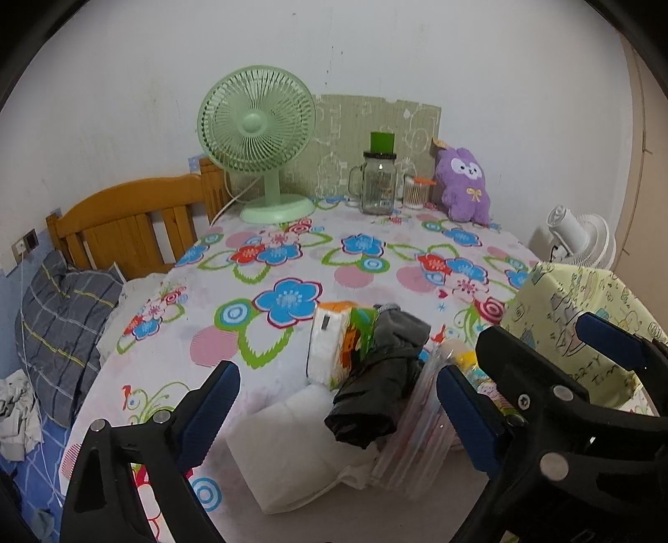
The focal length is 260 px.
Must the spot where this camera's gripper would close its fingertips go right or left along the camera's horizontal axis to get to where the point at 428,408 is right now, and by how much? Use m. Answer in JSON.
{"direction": "right", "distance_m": 0.059}

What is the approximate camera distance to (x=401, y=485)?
119mm

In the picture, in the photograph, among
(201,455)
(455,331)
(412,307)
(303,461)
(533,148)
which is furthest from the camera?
(533,148)

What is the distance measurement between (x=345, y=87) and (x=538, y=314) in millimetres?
629

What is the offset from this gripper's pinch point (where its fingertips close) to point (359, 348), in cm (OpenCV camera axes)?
(1.8, 0.9, 6.5)

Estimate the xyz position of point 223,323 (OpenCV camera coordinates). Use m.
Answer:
(-0.129, 0.035, 0.270)

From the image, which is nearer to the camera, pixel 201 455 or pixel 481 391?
pixel 201 455

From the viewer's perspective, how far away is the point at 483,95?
0.470 meters

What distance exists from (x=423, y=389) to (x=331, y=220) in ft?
1.414

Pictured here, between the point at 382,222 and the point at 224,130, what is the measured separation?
0.362m

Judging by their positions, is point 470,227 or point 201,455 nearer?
point 201,455

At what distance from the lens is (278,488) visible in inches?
4.89

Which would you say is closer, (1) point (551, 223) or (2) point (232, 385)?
(2) point (232, 385)

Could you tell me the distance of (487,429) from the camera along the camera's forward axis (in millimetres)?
64

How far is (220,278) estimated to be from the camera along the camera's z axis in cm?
34.3

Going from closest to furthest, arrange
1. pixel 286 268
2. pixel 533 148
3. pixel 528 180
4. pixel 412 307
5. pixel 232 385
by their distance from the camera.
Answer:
pixel 232 385, pixel 412 307, pixel 286 268, pixel 533 148, pixel 528 180

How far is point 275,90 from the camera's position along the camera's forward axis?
0.322 m

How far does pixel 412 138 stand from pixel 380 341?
0.592 meters

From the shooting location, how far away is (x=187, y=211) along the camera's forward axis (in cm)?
62.8

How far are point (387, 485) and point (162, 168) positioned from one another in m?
0.840

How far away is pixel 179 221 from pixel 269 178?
13.52 inches

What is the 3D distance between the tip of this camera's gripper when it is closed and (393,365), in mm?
42

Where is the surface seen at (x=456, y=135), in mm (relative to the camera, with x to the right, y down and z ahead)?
(330, -429, 554)

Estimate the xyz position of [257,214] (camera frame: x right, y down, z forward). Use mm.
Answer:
(-167, -163, 508)

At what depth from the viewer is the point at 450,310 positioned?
0.292 meters

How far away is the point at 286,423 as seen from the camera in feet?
0.500

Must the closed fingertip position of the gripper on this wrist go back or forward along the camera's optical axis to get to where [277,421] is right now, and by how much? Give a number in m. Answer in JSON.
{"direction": "forward", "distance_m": 0.023}
